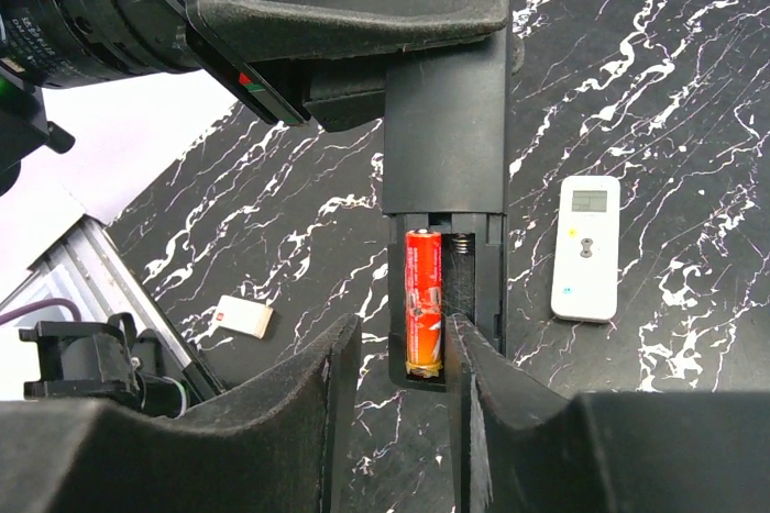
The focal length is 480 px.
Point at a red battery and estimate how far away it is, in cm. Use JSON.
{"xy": [422, 241], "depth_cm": 13.3}
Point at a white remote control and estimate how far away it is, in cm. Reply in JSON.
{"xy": [584, 291], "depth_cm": 37.7}
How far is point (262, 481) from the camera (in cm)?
6.4
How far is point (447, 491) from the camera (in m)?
0.363
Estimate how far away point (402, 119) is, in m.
0.139
